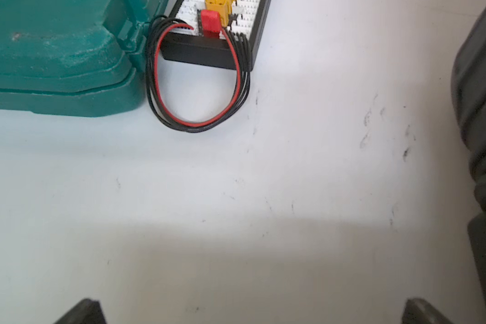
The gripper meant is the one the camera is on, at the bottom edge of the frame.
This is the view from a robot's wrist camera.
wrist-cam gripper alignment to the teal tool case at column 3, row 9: Left 0.133 m and up 0.073 m.
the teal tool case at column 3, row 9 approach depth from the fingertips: 0.112 m.
